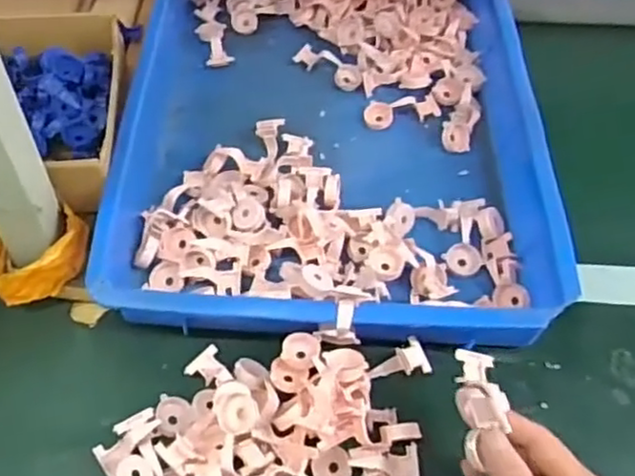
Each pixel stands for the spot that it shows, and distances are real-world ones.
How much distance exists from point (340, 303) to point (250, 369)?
0.298 ft

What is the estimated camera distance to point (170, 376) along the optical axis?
0.536 meters

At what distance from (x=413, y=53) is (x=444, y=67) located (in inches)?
1.41

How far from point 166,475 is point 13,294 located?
0.186m

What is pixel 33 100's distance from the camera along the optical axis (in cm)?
61.3

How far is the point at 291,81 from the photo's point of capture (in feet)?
2.320

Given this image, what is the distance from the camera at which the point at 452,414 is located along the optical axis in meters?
0.514

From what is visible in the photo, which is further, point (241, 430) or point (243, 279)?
point (243, 279)

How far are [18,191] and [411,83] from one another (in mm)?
404

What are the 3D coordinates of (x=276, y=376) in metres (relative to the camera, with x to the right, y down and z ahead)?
(-0.033, 0.104, 0.514)

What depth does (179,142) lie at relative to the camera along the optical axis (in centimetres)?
65.2

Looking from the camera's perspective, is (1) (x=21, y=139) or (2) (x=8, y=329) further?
(2) (x=8, y=329)

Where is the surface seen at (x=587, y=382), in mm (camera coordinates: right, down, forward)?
(209, 112, 556)

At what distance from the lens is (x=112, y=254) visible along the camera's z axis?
20.09 inches

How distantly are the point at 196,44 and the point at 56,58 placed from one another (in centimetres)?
16.7

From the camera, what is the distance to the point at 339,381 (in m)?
0.507

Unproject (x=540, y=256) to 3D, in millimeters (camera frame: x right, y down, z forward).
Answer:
(178, 13, 561)

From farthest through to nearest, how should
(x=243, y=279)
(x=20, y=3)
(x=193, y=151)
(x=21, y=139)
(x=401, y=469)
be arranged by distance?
1. (x=20, y=3)
2. (x=193, y=151)
3. (x=243, y=279)
4. (x=401, y=469)
5. (x=21, y=139)

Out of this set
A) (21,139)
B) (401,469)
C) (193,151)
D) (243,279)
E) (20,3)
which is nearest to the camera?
(21,139)

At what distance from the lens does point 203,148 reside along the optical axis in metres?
0.665

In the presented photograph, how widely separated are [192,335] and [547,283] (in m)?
0.286

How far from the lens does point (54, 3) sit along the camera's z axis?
2.436 ft

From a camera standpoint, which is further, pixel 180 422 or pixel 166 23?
pixel 166 23
